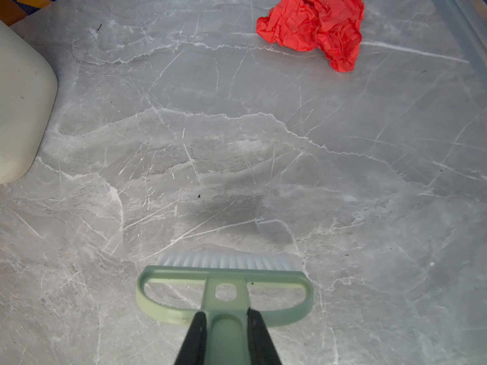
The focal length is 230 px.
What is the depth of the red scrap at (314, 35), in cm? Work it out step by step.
Real size ≈ 9.8 cm
Edge pixels: (260, 35), (361, 35)
Size in the image = 361 - 260 = 101 px
Depth = focal length · real size / size in the image = 230 · 9.8 / 101 = 22.3 cm
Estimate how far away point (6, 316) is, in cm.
26.9
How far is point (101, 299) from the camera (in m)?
0.244
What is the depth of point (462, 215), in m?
0.183
